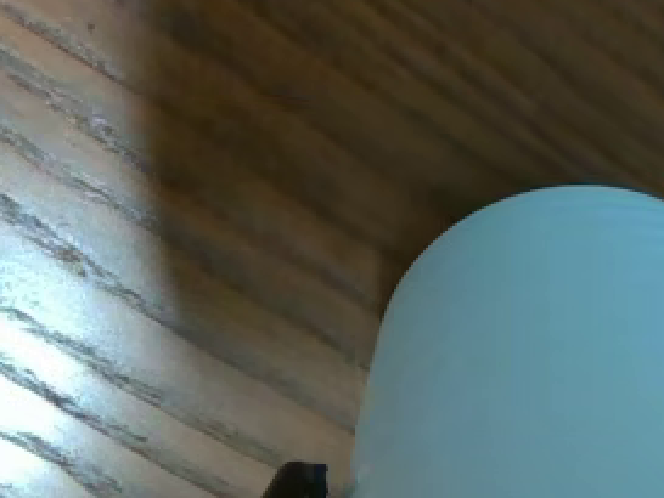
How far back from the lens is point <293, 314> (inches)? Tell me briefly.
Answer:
Around 5.0 in.
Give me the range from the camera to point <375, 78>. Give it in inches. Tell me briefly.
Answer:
It's about 4.6 in away.
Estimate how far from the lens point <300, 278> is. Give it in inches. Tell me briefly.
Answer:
I'd estimate 4.9 in.
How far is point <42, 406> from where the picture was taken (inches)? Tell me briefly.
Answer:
Maybe 5.0 in.
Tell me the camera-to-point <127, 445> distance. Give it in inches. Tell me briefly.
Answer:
Somewhere near 5.1 in.
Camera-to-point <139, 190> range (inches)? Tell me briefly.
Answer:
Point <139, 190> sits about 4.6 in away.
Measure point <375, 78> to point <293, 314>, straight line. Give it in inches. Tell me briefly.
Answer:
The distance is about 1.5 in.
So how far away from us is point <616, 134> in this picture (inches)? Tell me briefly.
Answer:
4.9 in.
